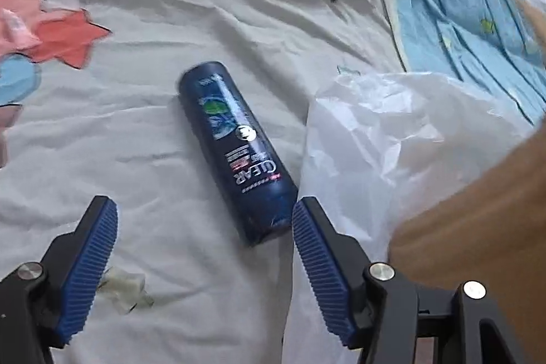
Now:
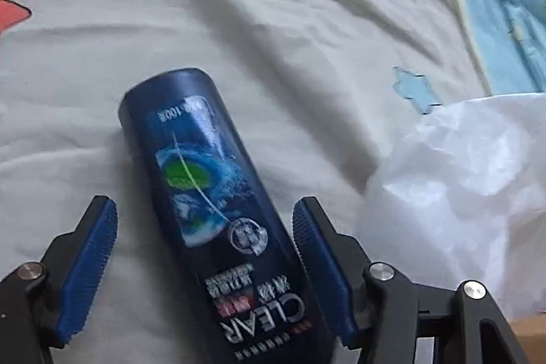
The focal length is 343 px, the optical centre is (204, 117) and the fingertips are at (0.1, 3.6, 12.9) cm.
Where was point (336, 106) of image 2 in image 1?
[295, 85]
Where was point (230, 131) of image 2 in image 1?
[237, 93]
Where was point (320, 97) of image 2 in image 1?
[285, 80]
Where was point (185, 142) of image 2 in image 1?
[214, 93]
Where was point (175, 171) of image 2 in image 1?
[210, 106]
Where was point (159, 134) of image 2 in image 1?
[200, 91]
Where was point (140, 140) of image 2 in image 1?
[192, 94]
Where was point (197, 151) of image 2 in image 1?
[220, 97]
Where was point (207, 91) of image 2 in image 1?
[224, 72]
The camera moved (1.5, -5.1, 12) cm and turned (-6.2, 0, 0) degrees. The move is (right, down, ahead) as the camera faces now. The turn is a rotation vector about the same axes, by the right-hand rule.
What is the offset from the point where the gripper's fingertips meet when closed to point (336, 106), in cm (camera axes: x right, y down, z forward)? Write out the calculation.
Same point in image 1: (295, 85)
Lens distortion: small
Without the rotation = (295, 85) rotated by (6.2, 0, 0) degrees = (296, 47)
Parallax in y = 47 − 106 = -59 px
Pixels from centre = 47 − 117 = -70 px
Depth = (focal length × move down − pixels from centre × move ahead) / parallax = (343 × (-5.1) − (-70) × 12) / (-59) = (-1749.3 − (-840)) / (-59) = -909.3 / (-59) = 15.4 cm
Right of the camera ≈ 6.3 cm
Down from the camera ≈ -0.5 cm
From the fingertips = (right, down, depth) − fingertips = (6.3, -0.5, 15.4) − (0.1, 3.6, 12.9) = (6.2, -4.1, 2.5) cm
Would closing now pinch that exact spot? no
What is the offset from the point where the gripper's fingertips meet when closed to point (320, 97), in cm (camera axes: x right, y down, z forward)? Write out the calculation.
Same point in image 1: (285, 80)
Lens distortion: small
Without the rotation = (285, 80) rotated by (6.2, 0, 0) degrees = (286, 42)
Parallax in y = 42 − 97 = -55 px
Pixels from centre = 42 − 117 = -75 px
Depth = (focal length × move down − pixels from centre × move ahead) / parallax = (343 × (-5.1) − (-75) × 12) / (-55) = (-1749.3 − (-900)) / (-55) = -849.3 / (-55) = 15.4 cm
Right of the camera ≈ 5.4 cm
Down from the camera ≈ -0.9 cm
From the fingertips = (right, down, depth) − fingertips = (5.4, -0.9, 15.4) − (0.1, 3.6, 12.9) = (5.3, -4.5, 2.5) cm
Would closing now pinch that exact spot? no
